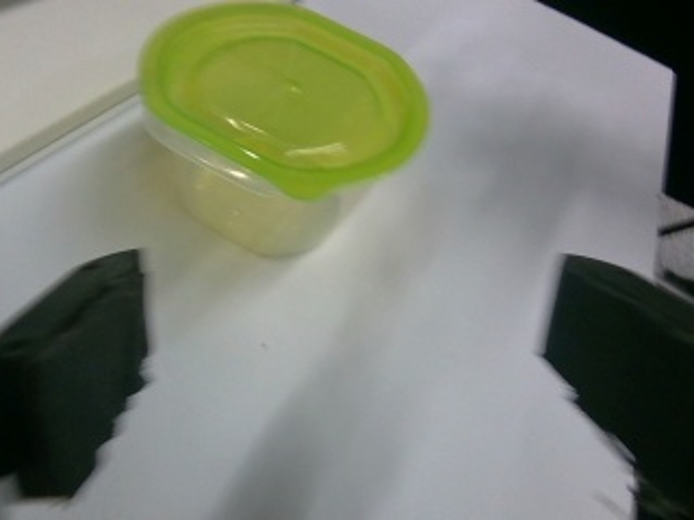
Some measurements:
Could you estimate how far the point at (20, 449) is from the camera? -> 0.059 m
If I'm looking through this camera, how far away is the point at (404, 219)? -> 0.237 m
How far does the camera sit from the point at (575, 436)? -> 0.193 m
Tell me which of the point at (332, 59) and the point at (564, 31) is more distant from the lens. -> the point at (564, 31)
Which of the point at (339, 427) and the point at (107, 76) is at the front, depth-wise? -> the point at (339, 427)
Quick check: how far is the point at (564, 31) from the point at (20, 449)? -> 0.506 m
